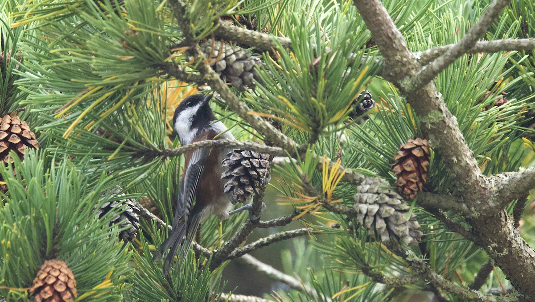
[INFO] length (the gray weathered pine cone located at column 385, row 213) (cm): 4.9
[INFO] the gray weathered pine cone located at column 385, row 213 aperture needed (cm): 2.9
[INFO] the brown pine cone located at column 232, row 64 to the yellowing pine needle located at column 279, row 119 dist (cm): 5.1
